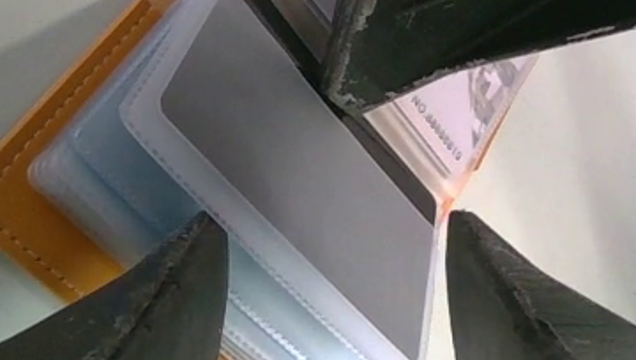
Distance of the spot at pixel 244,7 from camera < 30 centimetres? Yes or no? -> yes
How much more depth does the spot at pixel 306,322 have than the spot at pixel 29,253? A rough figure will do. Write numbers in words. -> two centimetres
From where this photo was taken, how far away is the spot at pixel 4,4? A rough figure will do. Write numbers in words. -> fourteen centimetres
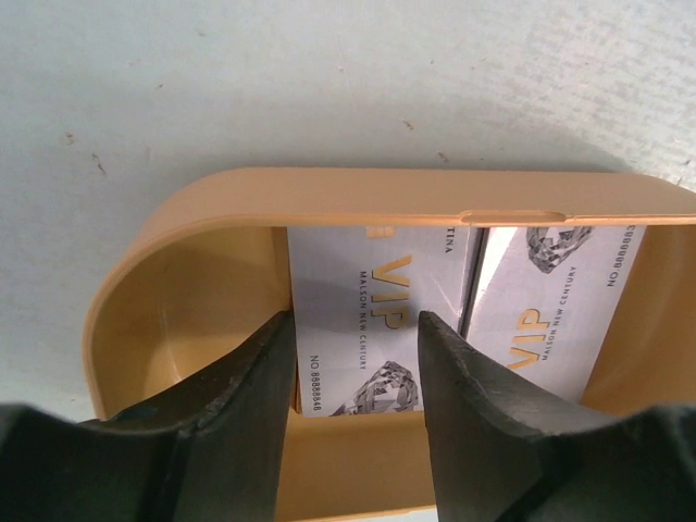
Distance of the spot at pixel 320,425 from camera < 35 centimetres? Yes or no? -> yes
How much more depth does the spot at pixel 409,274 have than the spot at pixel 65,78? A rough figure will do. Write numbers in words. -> three centimetres
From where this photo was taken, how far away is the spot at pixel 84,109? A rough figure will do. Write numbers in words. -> twelve centimetres
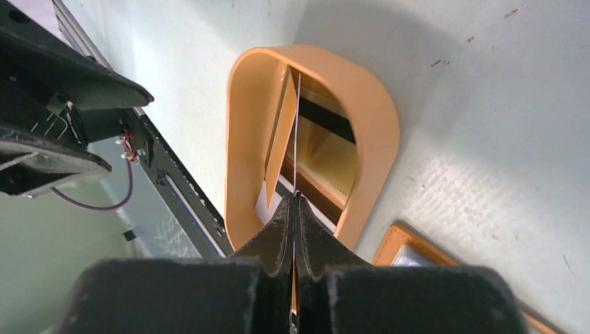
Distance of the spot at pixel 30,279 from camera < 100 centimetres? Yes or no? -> no
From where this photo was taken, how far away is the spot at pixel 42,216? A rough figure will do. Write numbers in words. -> one hundred thirty-four centimetres
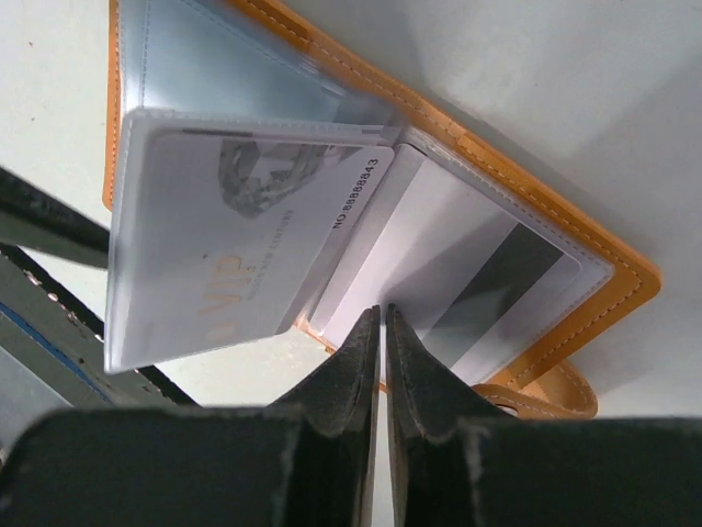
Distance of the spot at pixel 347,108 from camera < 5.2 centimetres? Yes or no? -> no
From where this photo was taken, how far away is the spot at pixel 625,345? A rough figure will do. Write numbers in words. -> twelve centimetres
